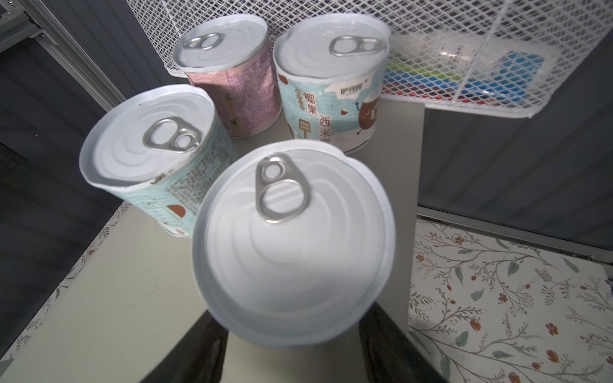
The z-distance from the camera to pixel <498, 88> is 7 inches.
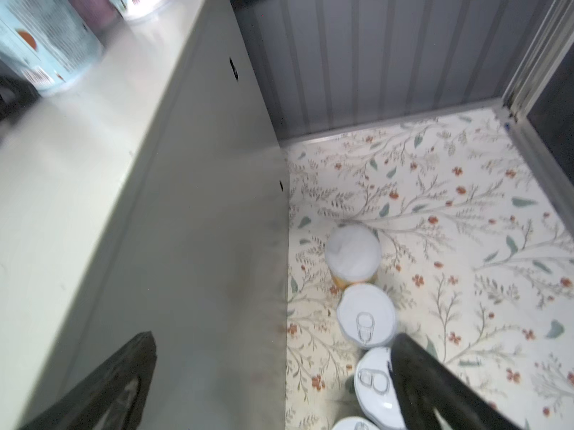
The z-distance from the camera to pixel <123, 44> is 8 inches.
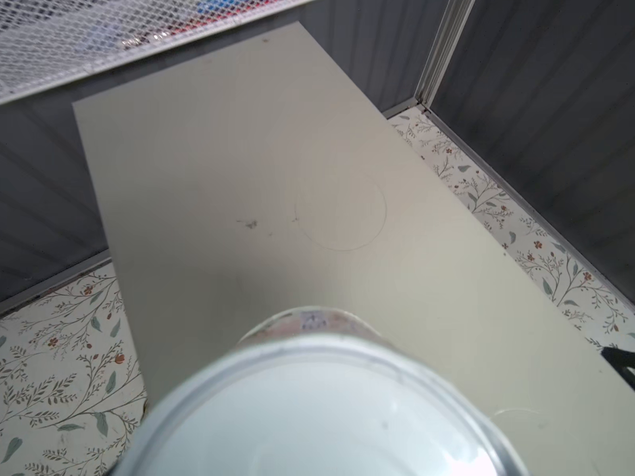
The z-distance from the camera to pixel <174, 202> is 7 inches.
